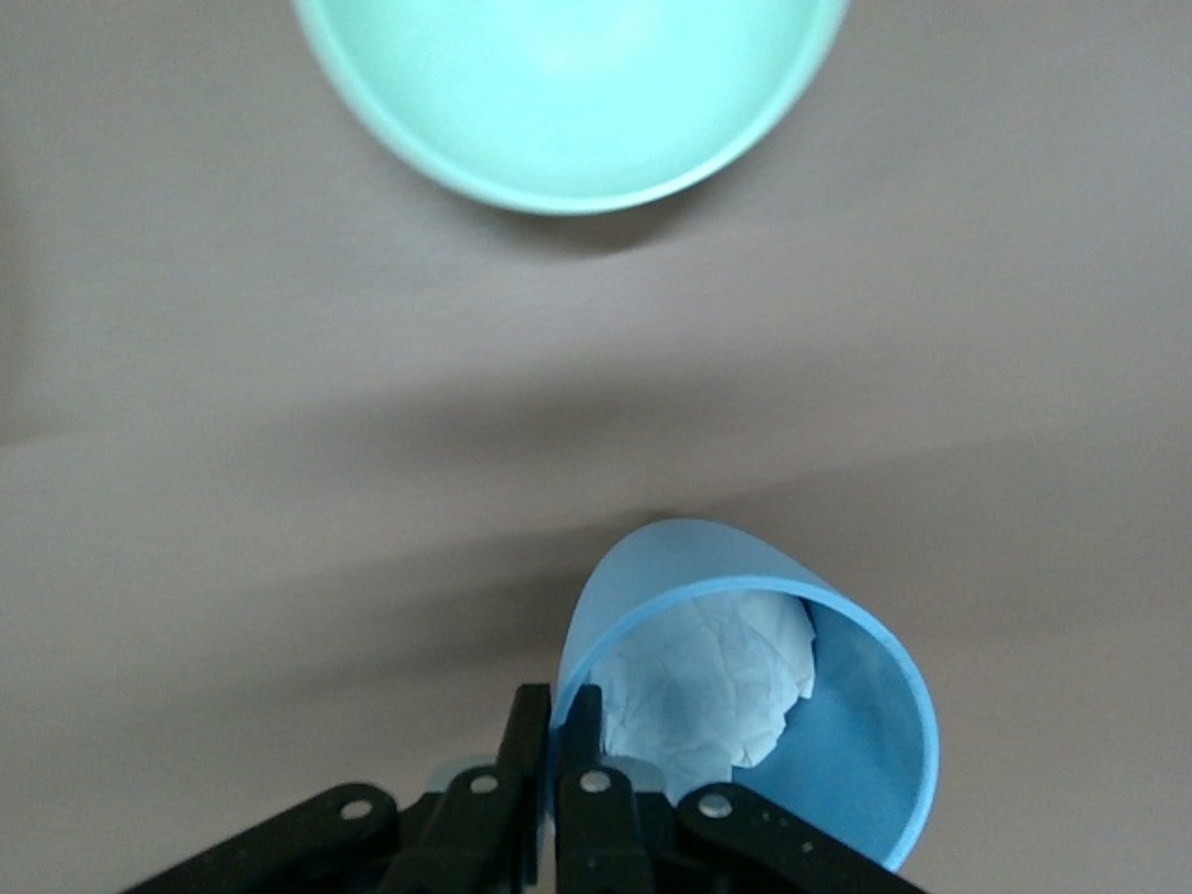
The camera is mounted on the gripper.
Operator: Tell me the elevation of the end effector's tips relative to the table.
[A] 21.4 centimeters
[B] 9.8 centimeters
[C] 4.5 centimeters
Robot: B
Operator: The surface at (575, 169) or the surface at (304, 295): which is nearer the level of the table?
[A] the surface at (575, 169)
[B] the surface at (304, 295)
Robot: B
